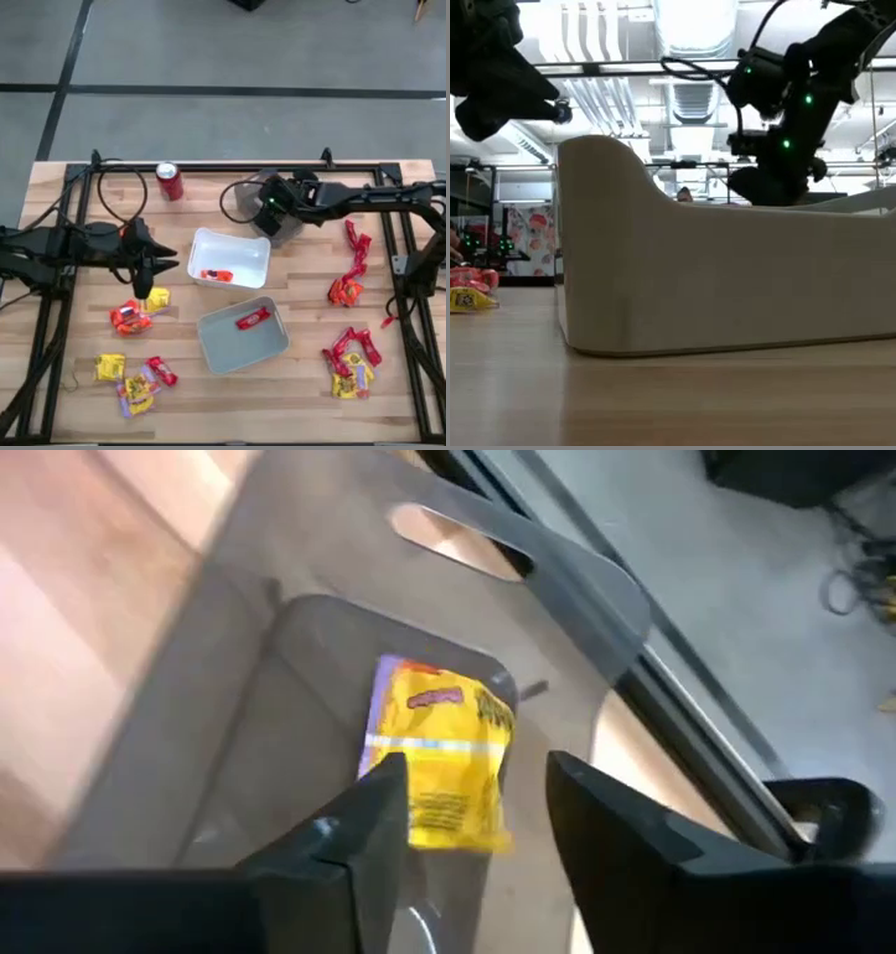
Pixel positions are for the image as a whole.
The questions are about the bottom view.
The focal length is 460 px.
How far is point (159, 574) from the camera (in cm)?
18.8
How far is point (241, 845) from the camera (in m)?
0.171
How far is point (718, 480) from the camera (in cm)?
184.0
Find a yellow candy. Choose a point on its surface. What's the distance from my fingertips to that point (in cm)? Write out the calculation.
Where the fingertips would meet: at (490, 778), depth: about 10.9 cm
Yellow candy: at (441, 752), depth: about 18.7 cm
Ahead = object depth - fingertip depth = 18.7 - 10.9 = 7.8 cm
Right of the fingertips: about -1.2 cm
Down from the fingertips: about 0.3 cm
Distance = sqrt(ahead^2 + right^2 + down^2) = sqrt(7.8^2 + (-1.2)^2 + 0.3^2) = 7.9 cm
